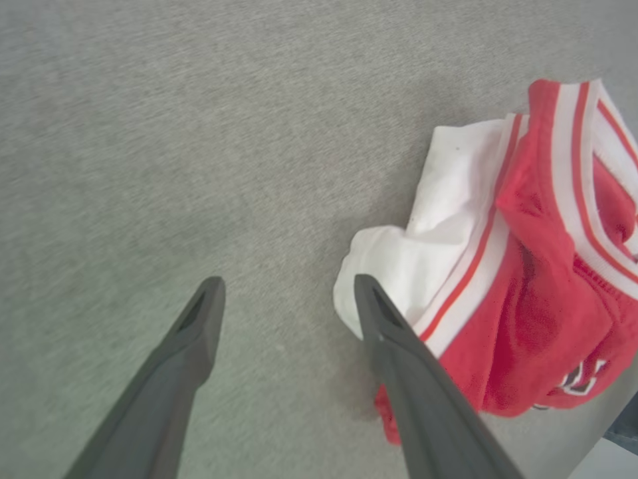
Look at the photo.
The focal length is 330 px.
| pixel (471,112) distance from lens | 9 inches |
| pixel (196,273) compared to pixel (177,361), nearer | pixel (177,361) |
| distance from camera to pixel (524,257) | 7 inches |
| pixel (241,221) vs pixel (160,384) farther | pixel (241,221) |
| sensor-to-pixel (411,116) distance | 9 inches |
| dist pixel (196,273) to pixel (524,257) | 6 inches |
